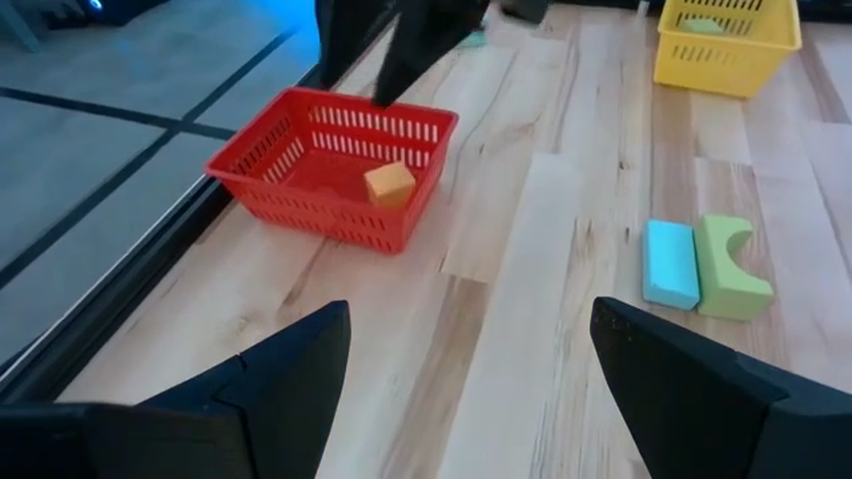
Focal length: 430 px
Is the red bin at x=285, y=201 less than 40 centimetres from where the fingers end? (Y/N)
Y
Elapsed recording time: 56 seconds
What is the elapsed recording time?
56 seconds
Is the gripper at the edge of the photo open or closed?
Open
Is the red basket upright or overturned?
Upright
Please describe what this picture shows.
A dark gripper is positioned over a light wooden surface that holds a red basket with an orange block inside, a yellow basket, and blue and green blocks.
